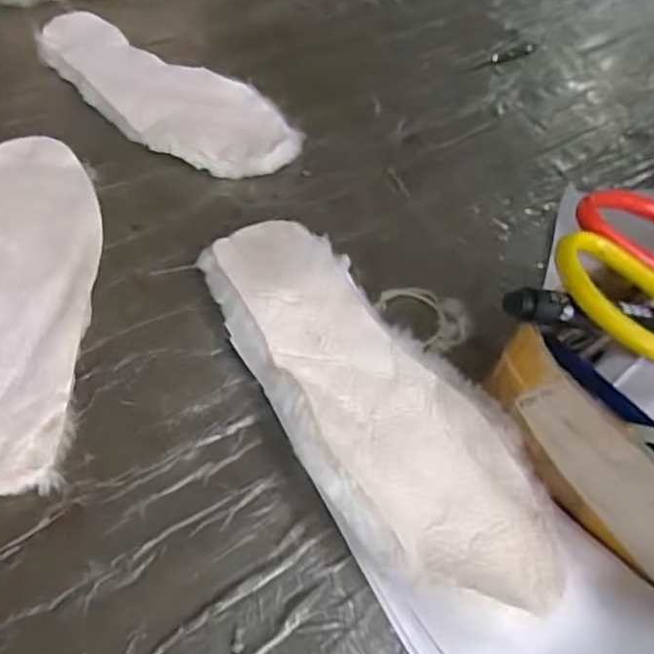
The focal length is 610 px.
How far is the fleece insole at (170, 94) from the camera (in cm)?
52.0
